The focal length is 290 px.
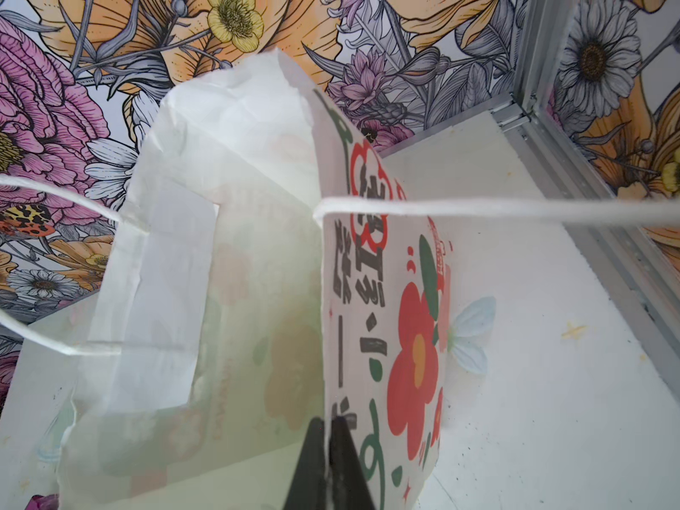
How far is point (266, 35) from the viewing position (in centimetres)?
34.3

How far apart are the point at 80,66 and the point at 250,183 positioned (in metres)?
0.32

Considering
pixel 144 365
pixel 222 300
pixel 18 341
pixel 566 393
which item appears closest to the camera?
pixel 144 365

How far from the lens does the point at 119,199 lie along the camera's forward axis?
475 millimetres

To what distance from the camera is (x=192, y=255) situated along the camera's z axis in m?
0.18

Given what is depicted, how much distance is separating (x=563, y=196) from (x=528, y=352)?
0.20m

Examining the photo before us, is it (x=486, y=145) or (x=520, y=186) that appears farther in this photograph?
(x=486, y=145)

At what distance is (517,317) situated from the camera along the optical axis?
0.33 metres

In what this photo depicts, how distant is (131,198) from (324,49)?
1.022 feet

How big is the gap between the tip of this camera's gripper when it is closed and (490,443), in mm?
287

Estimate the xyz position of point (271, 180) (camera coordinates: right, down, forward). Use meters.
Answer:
(-0.045, -0.045, 0.186)

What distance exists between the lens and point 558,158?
0.42 meters

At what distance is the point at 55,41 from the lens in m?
0.30

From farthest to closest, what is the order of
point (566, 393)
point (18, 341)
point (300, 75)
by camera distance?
point (18, 341), point (566, 393), point (300, 75)

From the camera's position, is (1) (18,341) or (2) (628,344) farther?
(1) (18,341)

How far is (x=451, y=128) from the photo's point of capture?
46.7 centimetres

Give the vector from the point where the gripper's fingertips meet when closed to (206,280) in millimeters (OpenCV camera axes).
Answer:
(-83, -39, 93)

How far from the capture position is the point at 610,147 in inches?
14.94

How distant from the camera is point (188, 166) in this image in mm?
172

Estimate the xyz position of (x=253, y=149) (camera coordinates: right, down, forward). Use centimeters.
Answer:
(-5.2, -5.7, 16.8)

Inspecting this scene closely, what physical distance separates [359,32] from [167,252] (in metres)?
0.34

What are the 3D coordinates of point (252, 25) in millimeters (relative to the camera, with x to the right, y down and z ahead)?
(-101, -242, 332)

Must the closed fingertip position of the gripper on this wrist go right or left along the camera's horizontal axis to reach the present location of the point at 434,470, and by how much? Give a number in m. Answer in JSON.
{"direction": "right", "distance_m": 0.105}

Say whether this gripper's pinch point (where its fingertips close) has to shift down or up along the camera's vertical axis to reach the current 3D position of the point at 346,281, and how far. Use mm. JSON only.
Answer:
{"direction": "up", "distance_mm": 46}

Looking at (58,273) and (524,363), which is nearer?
(524,363)

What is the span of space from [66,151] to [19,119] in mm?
51

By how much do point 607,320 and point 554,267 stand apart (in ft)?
0.22
